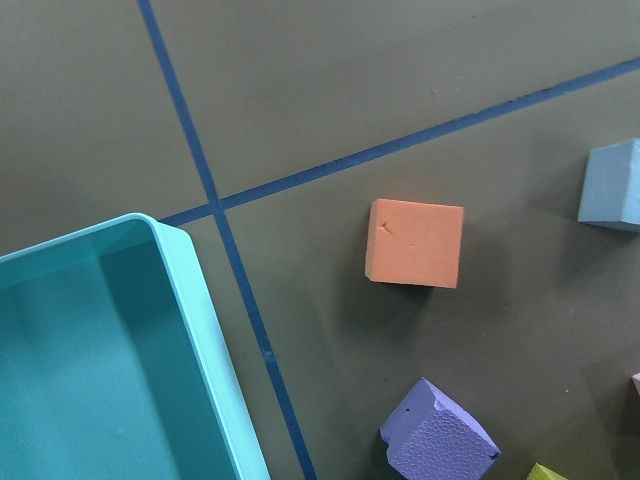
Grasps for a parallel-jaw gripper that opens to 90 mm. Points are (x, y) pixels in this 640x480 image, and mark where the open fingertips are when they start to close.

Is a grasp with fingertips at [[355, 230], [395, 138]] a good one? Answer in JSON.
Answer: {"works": false, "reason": "slips"}

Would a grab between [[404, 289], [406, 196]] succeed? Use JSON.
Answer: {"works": true}

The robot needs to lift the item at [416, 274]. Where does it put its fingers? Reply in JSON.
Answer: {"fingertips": [[355, 237], [461, 247]]}

